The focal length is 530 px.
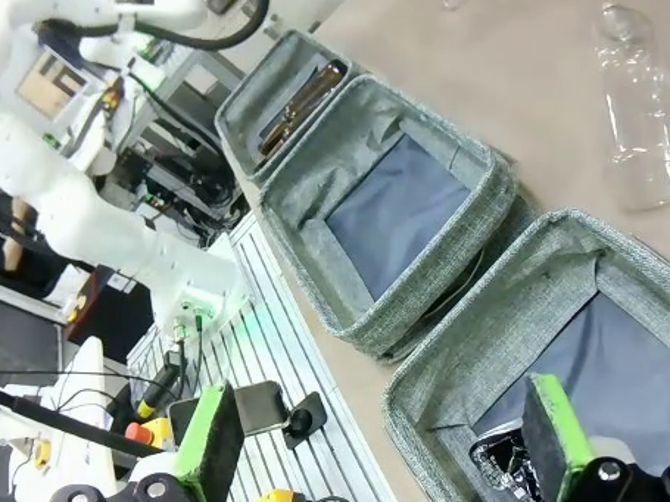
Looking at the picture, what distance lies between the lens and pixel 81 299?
2.343 m

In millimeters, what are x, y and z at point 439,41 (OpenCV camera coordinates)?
(151, -309, 734)

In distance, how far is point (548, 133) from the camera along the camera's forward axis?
0.526m

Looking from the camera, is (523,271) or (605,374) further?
(523,271)

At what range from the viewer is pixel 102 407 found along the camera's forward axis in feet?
3.438

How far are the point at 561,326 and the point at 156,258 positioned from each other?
77.8 centimetres

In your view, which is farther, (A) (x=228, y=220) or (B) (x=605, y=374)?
(A) (x=228, y=220)

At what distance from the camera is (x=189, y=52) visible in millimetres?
2238

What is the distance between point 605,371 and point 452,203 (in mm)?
259

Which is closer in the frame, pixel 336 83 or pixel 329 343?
pixel 329 343

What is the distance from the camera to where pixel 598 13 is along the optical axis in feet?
1.803

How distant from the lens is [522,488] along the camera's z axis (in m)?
0.343

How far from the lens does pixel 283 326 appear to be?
2.962ft

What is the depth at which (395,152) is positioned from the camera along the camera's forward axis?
66.1 cm

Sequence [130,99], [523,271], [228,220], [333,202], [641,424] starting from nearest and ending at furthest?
1. [641,424]
2. [523,271]
3. [333,202]
4. [130,99]
5. [228,220]

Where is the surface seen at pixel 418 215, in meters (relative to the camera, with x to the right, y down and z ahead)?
(0.094, -0.040, 0.594)

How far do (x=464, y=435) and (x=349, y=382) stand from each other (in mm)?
163

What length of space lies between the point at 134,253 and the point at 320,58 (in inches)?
19.36

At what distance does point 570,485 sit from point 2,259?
2.930 meters

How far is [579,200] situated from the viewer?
0.466 metres

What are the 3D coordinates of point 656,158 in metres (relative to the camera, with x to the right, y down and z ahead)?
(0.295, -0.087, 0.426)

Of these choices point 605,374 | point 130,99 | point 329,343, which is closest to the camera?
point 605,374

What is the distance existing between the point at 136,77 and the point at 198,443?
2363mm
